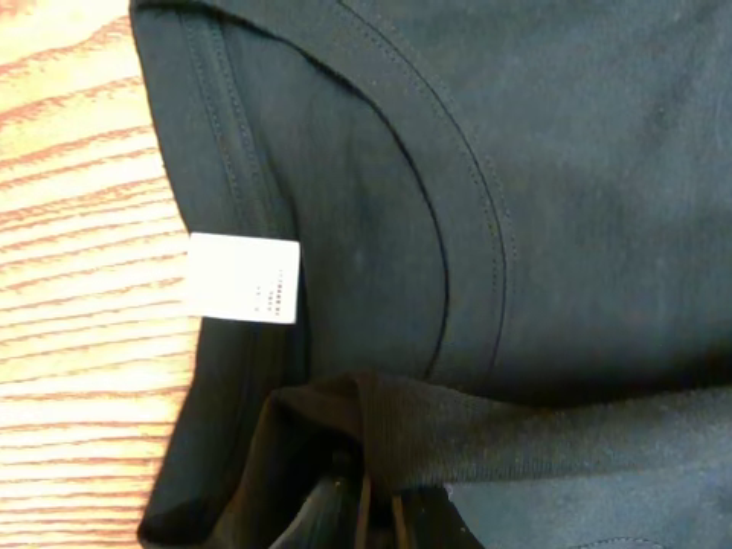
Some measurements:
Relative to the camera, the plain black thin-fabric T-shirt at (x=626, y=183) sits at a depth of 16.7 centimeters.
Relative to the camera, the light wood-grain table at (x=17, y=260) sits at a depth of 16.0 centimeters.
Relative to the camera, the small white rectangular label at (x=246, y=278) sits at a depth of 15.9 centimeters.
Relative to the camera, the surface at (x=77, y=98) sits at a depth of 15.9 centimeters.
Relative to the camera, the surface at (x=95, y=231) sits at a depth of 16.1 centimeters.
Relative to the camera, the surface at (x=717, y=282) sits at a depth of 17.1 centimeters.
